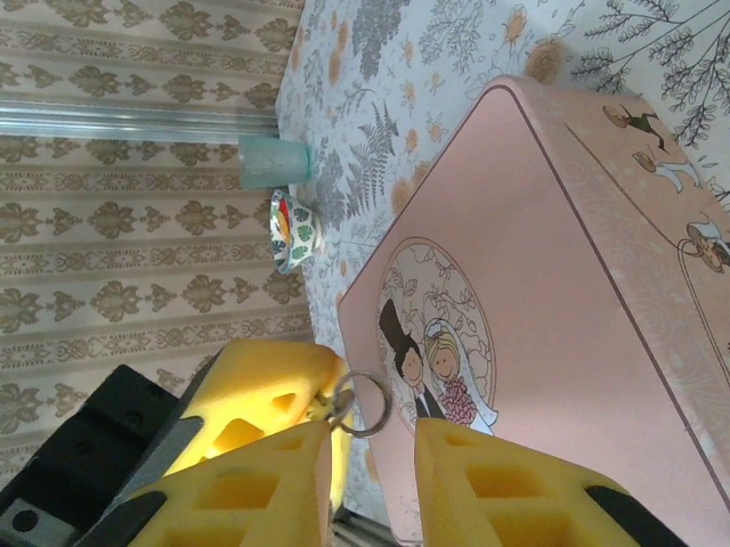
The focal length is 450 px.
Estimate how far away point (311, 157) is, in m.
0.66
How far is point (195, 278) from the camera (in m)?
0.77
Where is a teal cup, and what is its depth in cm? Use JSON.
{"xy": [272, 162], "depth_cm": 63.0}
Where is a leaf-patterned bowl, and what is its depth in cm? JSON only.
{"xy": [292, 219], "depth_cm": 59.9}
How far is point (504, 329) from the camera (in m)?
0.18
